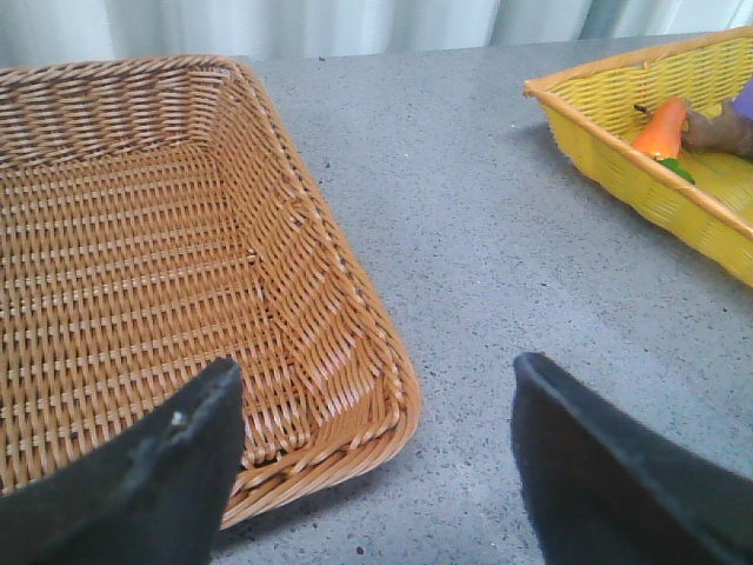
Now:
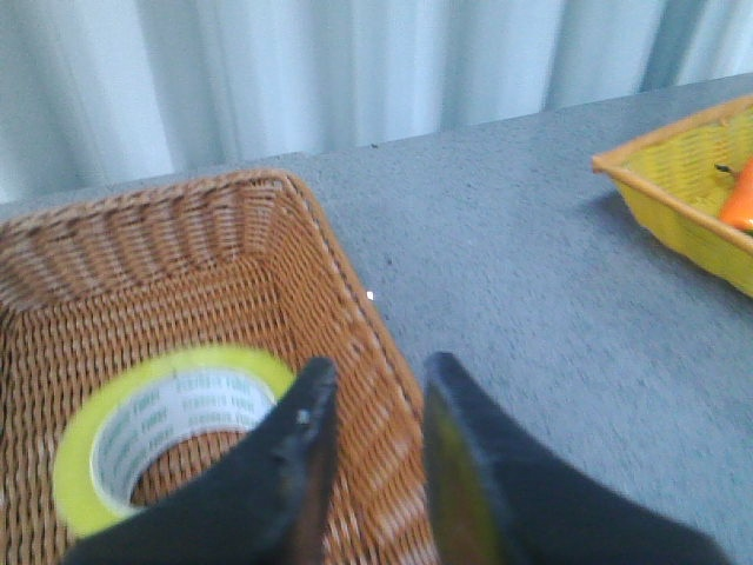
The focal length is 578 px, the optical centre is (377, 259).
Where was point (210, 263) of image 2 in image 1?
[152, 145]
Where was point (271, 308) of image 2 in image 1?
[214, 192]
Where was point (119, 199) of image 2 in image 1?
[63, 69]
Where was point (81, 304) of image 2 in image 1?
[19, 172]
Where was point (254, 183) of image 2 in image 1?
[202, 68]
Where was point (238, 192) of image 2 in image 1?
[185, 76]
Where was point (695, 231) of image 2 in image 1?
[606, 156]
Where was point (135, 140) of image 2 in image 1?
[76, 21]
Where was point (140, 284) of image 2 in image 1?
[81, 158]
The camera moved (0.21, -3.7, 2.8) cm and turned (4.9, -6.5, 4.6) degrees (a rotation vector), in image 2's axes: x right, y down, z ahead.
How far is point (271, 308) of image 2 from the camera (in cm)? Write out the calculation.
Match in image 1: (214, 192)
Lens distortion: small
With the camera's turn undone = (214, 192) rotated by (-4.9, 6.5, -4.6) degrees = (281, 253)
Disparity in y = 253 - 308 = -55 px
Pixels from centre = 253 - 259 = -6 px
Depth = (focal length × move down - pixels from centre × move ahead) / disparity = (578 × (-3.7) - (-6) × 2.8) / (-55) = (-2138.6 - (-16.8)) / (-55) = -2121.8 / (-55) = 38.6 cm
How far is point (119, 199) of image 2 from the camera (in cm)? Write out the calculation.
Match in image 1: (63, 69)
Lens distortion: small
With the camera's turn undone = (63, 69) rotated by (-4.9, 6.5, -4.6) degrees = (138, 152)
Disparity in y = 152 - 199 = -47 px
Pixels from centre = 152 - 259 = -107 px
Depth = (focal length × move down - pixels from centre × move ahead) / disparity = (578 × (-3.7) - (-107) × 2.8) / (-47) = (-2138.6 - (-299.6)) / (-47) = -1839 / (-47) = 39.1 cm
